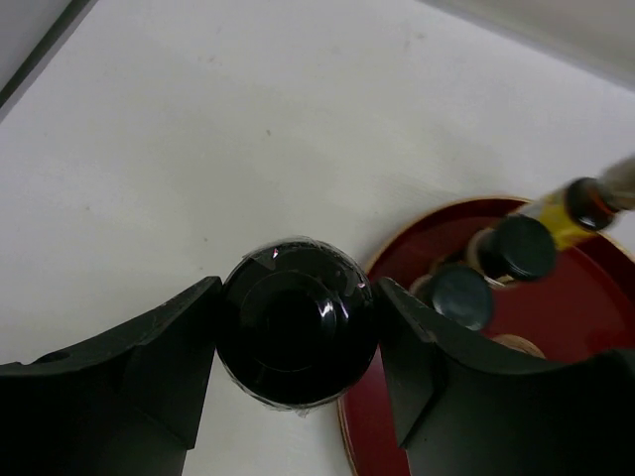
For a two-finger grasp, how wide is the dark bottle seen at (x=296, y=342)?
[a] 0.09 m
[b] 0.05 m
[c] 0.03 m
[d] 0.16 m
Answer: b
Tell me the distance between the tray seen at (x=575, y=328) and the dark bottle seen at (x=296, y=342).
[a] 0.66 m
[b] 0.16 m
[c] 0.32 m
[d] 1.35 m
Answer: c
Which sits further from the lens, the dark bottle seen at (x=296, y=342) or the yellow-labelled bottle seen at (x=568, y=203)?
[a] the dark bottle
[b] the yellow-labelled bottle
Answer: b
